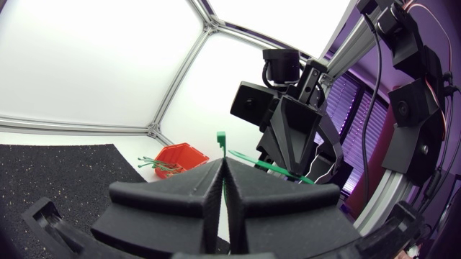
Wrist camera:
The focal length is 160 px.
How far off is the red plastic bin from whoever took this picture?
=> 76.0 cm or so.
